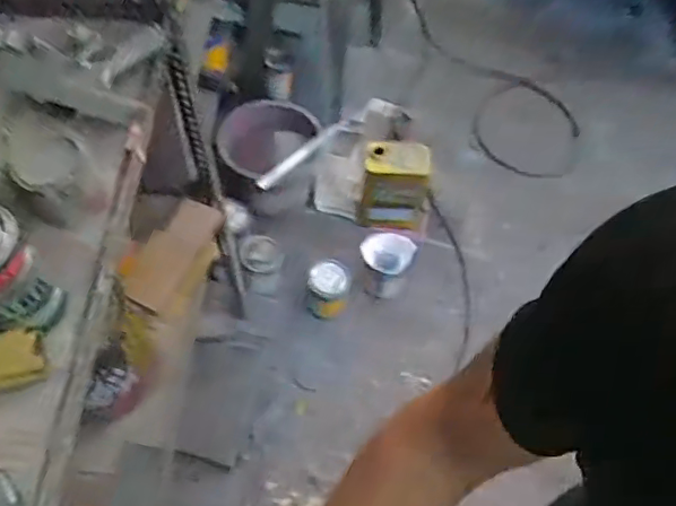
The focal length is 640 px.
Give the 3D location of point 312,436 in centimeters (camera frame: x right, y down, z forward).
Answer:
(-5.7, 41.0, 142.1)

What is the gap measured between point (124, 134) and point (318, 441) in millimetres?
902

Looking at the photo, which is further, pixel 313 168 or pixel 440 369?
pixel 313 168

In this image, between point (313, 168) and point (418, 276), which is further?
point (313, 168)

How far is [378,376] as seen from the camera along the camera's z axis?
1.495 metres

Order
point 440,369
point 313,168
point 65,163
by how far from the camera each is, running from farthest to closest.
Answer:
point 313,168, point 440,369, point 65,163

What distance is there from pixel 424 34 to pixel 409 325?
37.82 inches

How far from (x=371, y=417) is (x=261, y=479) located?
0.282m

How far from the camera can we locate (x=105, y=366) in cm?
82.8

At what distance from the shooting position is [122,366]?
85.6cm

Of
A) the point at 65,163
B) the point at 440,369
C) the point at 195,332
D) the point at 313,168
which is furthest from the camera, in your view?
the point at 313,168

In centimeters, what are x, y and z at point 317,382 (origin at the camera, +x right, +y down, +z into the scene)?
(-4.8, 29.9, 147.1)

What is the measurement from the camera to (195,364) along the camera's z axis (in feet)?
4.441

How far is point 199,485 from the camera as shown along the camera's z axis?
4.329 ft

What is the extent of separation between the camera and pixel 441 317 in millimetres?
1535

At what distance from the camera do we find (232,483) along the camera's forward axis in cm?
134.0

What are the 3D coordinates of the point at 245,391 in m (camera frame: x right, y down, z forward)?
(-0.204, 0.307, 1.412)

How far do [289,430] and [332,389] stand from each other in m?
0.136

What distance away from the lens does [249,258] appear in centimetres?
159.6

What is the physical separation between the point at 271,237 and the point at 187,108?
657mm

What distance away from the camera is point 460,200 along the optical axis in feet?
5.424

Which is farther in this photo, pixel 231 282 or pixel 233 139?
pixel 233 139

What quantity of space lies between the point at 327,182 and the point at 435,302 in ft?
1.528
